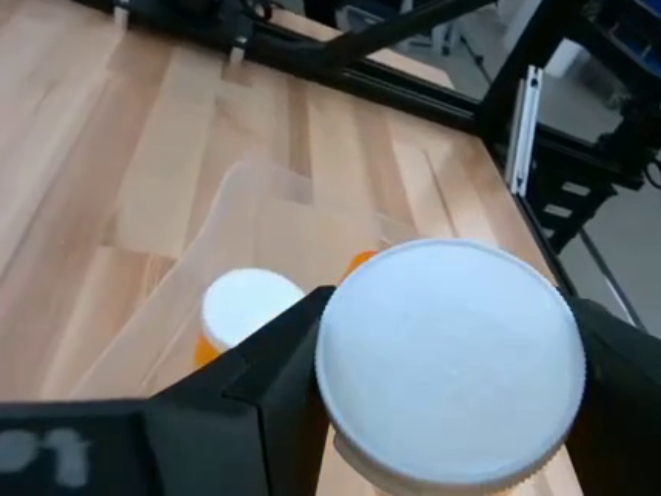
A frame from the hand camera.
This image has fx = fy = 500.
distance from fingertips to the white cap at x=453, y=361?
1.0 in

